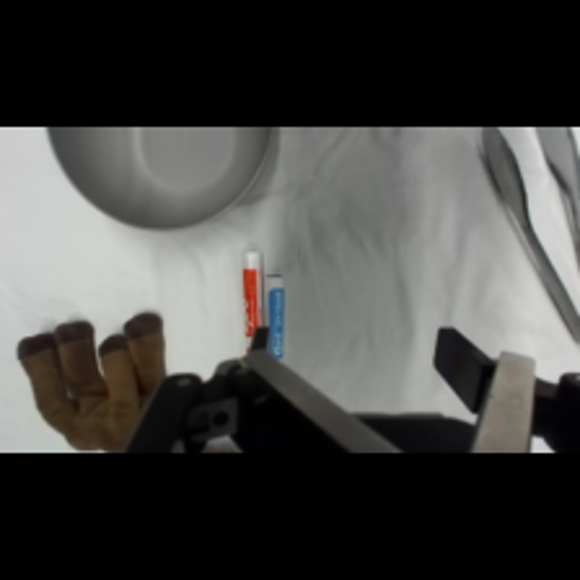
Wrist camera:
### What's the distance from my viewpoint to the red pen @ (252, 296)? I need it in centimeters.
30.2 cm

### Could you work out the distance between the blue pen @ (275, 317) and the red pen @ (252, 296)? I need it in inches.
1.2 in

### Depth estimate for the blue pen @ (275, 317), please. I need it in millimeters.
306 mm

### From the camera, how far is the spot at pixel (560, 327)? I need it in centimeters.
30.7 cm

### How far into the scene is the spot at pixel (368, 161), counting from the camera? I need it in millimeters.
284 mm

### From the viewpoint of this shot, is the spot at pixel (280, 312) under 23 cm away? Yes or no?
no

